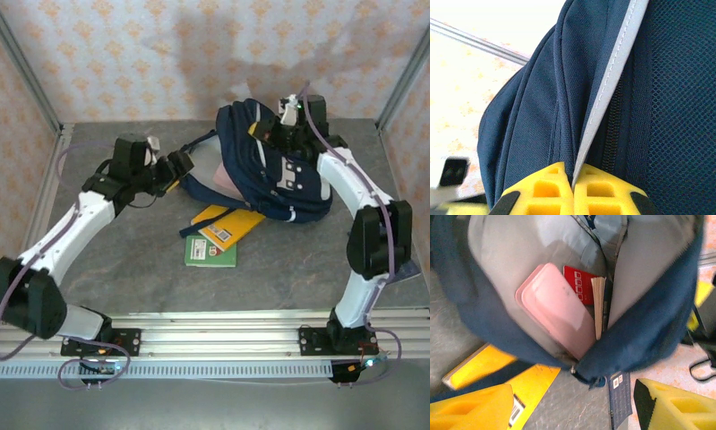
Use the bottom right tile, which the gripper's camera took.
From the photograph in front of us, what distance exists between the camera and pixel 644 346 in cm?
19.2

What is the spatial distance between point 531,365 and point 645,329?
213mm

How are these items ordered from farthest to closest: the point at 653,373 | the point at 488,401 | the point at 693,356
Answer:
1. the point at 653,373
2. the point at 693,356
3. the point at 488,401

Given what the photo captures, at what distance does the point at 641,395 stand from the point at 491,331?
0.166 m

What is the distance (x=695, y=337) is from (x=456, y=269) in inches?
11.62

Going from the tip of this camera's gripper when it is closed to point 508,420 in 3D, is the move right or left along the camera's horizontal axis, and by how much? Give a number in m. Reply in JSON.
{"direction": "left", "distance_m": 0.032}

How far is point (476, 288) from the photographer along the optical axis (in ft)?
0.593

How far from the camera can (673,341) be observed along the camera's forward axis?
18.0 cm

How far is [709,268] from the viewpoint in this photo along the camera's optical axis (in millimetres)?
646

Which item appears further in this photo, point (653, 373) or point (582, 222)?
point (653, 373)

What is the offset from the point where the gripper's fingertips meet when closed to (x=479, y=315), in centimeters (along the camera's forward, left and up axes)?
(9.0, 9.7, 4.2)

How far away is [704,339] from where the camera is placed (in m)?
0.223

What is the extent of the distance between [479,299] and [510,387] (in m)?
0.127

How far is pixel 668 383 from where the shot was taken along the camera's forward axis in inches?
26.13

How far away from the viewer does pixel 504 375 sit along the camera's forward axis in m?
0.279

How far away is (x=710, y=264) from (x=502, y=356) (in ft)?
2.516

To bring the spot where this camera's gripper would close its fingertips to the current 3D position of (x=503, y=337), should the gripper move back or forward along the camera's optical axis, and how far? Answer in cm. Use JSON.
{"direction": "forward", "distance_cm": 11.0}

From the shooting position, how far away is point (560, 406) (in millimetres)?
407

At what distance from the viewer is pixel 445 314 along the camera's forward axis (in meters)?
0.239

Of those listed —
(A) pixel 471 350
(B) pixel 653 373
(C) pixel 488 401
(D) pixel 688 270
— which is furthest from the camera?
(B) pixel 653 373

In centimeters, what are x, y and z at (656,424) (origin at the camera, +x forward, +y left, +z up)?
(7.1, -3.5, -4.1)

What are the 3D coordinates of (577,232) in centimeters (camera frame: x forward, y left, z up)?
(34.2, -1.3, 17.6)

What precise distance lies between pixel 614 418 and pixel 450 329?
1.899 ft

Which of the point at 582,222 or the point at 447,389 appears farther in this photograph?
the point at 582,222

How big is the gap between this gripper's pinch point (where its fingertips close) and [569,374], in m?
0.349

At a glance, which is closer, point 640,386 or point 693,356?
point 640,386

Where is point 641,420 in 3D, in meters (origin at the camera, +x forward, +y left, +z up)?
(0.086, -0.035, -0.048)
